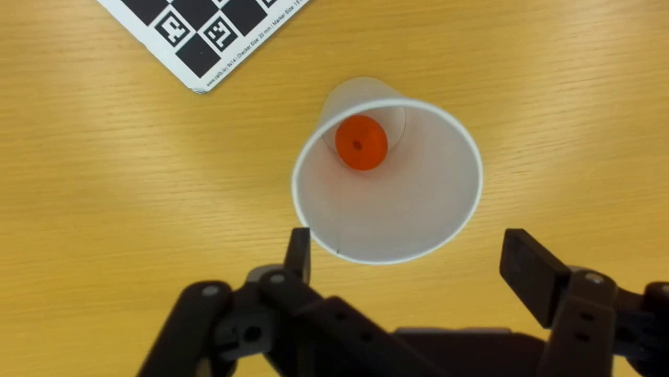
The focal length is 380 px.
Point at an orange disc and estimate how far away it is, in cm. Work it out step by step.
Position in the image: (365, 147)
Edge pixels: (336, 149), (386, 136)
Span in the image = sqrt((386 - 336)^2 + (149 - 136)^2) = 52 px
Actual span: about 3.6 cm
Depth = focal length * actual span / span in the image = 380 * 3.6 / 52 = 26.3 cm
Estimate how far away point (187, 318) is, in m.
0.097
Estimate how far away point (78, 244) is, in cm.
31.4
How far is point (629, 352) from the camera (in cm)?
11.4
